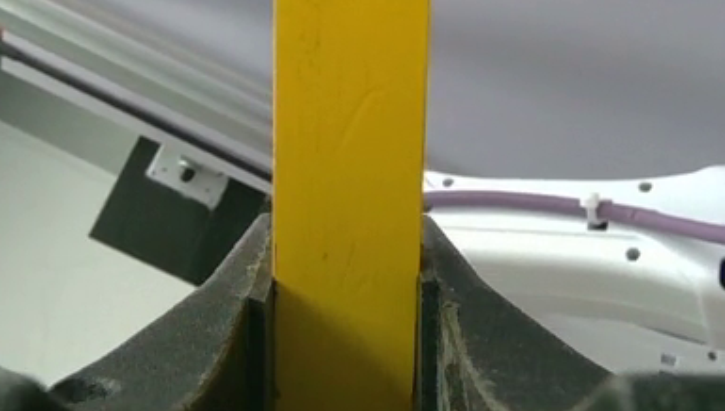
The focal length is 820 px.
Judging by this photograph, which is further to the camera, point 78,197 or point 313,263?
point 78,197

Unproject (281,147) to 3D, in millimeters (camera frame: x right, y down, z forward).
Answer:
(-10, -7, 105)

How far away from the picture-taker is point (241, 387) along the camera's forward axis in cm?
8.7

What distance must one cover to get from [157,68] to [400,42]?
74.3 cm

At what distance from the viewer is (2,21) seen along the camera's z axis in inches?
31.72

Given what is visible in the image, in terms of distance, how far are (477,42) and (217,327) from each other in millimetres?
634

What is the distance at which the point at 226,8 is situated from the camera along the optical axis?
75.8cm

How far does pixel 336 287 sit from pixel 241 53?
2.344 ft

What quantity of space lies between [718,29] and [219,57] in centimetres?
45.9

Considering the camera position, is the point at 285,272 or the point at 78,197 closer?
the point at 285,272

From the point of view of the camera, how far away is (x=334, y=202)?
107 millimetres

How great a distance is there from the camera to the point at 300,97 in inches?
4.06

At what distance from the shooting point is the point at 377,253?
109 millimetres

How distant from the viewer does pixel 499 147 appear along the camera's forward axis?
0.779 m

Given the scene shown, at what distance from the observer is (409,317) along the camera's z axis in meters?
0.111

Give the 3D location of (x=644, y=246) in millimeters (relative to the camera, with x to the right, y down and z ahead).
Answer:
(118, 16, 346)

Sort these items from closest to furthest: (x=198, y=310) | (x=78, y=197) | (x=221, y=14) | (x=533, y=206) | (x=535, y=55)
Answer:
(x=198, y=310) < (x=533, y=206) < (x=535, y=55) < (x=221, y=14) < (x=78, y=197)

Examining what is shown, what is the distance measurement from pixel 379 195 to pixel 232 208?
1.202 m

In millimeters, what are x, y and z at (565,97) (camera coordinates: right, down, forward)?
(178, -95, 712)

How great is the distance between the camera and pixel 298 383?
0.367ft

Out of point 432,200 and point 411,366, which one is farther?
point 432,200

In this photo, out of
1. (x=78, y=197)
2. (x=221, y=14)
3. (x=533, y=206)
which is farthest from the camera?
(x=78, y=197)

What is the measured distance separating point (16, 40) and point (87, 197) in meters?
2.970
